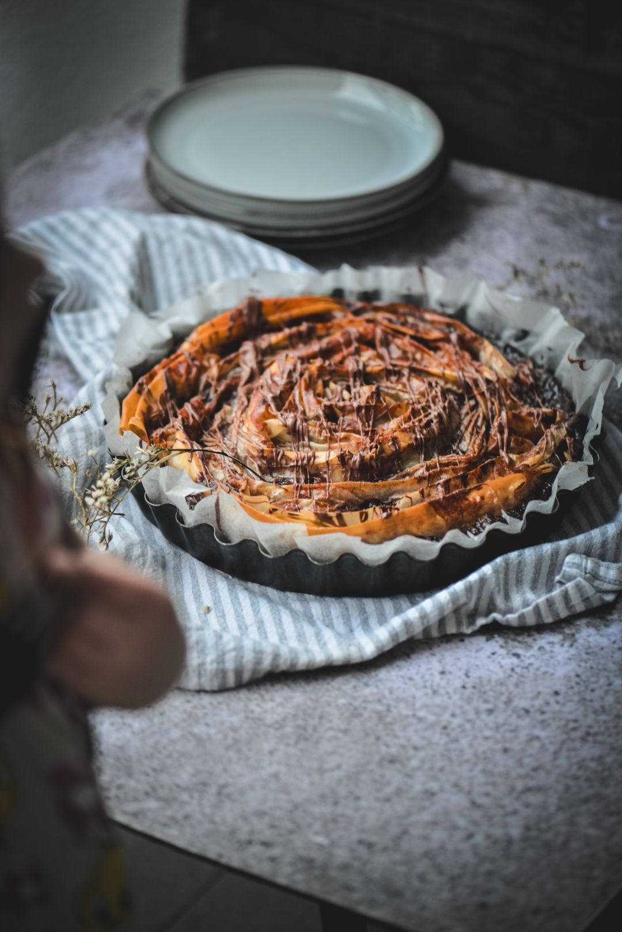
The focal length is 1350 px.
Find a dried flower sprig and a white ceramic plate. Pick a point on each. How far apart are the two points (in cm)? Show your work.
Dried flower sprig: at (97, 476), depth: about 75.6 cm
White ceramic plate: at (308, 234), depth: about 93.2 cm
Gap across the image: about 20.4 cm
Depth gap = 93.2 - 75.6 = 17.6 cm
Straight-line distance = sqrt(gap across the image^2 + depth gap^2) = sqrt(20.4^2 + 17.6^2) = 26.9 cm
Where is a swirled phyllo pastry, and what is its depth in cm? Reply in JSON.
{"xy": [355, 419], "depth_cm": 74.3}
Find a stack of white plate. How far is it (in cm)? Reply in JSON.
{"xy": [296, 154], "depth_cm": 101.7}
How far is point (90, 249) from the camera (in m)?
0.934
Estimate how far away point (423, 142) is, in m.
1.007
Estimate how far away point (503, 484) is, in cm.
70.3
